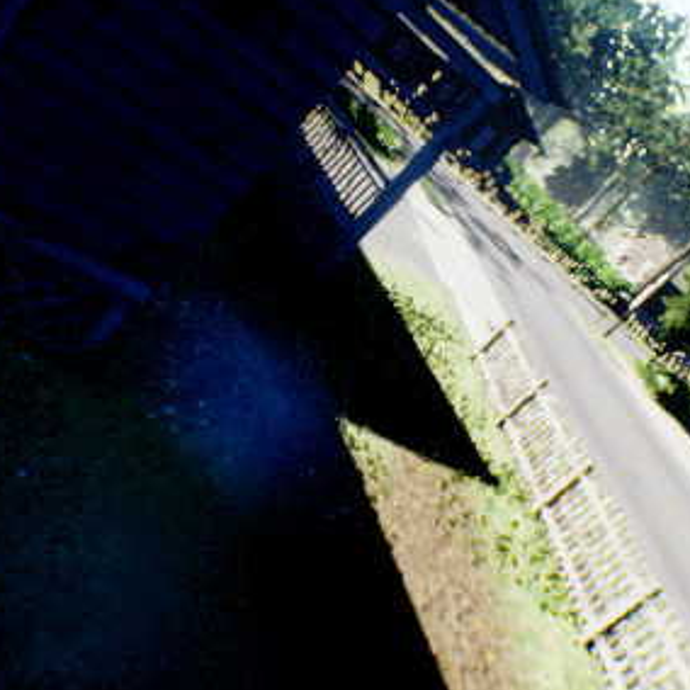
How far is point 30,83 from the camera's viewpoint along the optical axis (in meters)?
5.27

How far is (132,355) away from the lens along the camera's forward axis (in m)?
7.60

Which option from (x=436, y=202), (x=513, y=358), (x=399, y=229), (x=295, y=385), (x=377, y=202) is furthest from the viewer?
(x=436, y=202)

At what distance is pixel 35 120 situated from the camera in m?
5.44

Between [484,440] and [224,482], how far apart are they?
707cm

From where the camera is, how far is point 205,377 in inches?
330

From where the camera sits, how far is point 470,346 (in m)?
17.6

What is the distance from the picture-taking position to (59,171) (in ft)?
18.9

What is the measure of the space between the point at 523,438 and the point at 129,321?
8241 millimetres

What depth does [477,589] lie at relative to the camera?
30.8ft

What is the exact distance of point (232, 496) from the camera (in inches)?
284

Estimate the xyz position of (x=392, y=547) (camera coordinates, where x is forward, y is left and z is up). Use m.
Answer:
(8.57, -0.52, -2.18)

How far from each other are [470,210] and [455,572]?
30.9 meters

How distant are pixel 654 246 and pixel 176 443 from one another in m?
72.1

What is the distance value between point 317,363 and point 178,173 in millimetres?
5109

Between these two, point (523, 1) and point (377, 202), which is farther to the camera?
point (377, 202)

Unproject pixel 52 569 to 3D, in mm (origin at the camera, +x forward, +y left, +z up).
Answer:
(5221, 1918, -1460)

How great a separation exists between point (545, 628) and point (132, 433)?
239 inches

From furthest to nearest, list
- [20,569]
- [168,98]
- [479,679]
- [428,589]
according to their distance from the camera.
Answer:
[428,589], [479,679], [168,98], [20,569]

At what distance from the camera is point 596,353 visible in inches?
1294

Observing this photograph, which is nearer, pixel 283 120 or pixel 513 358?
pixel 283 120

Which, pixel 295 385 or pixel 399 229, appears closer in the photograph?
pixel 295 385

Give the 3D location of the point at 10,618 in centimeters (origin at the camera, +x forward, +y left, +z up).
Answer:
(468, 196, -159)
